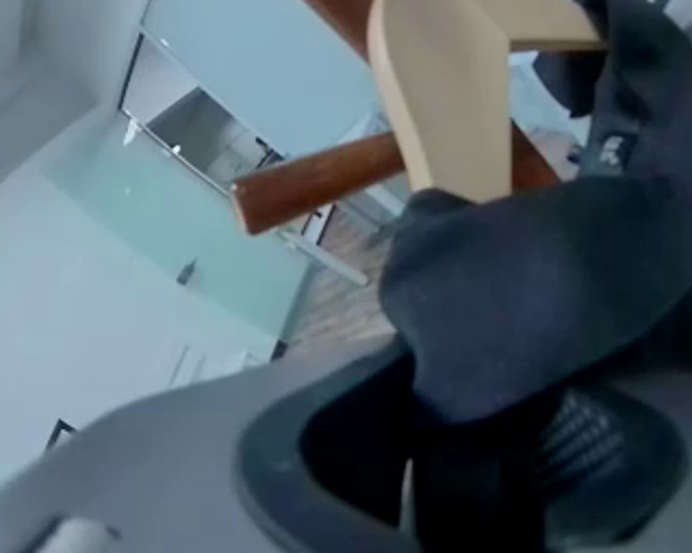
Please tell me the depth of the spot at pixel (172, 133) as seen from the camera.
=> About 2948 mm from the camera.
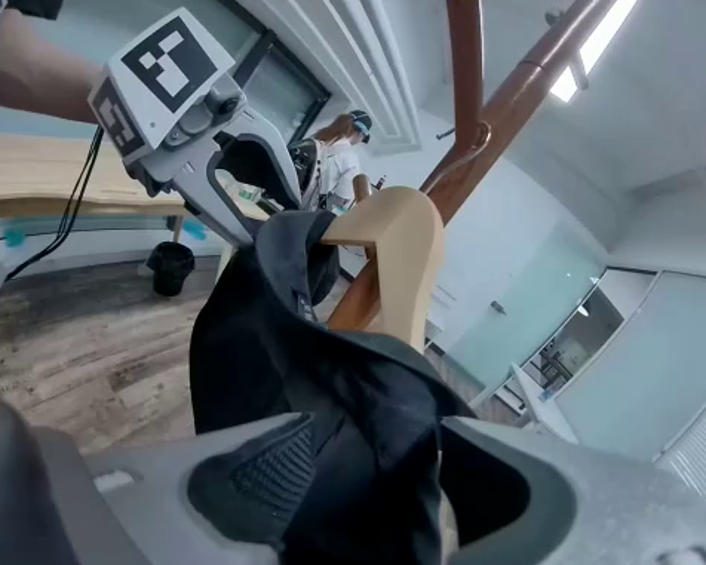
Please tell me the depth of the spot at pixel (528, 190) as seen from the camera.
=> About 2142 mm from the camera.
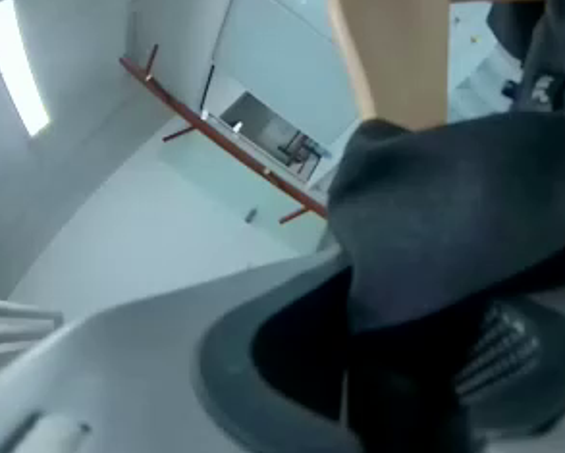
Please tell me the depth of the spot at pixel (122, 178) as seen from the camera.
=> About 3270 mm from the camera.
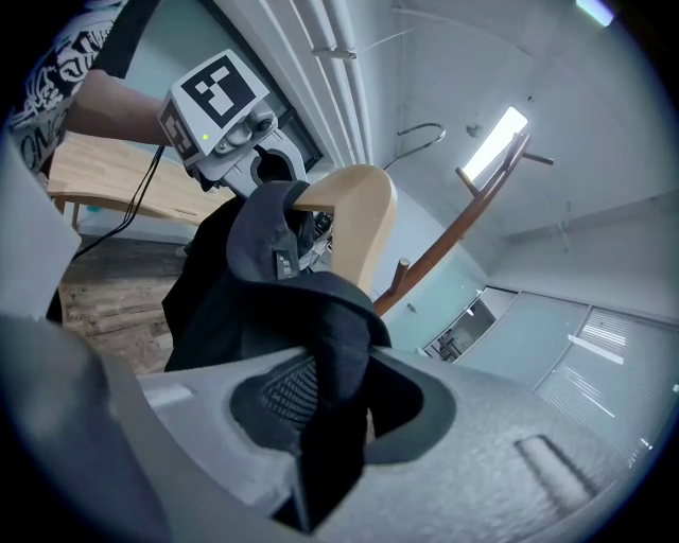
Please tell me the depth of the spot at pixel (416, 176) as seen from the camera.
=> About 2711 mm from the camera.
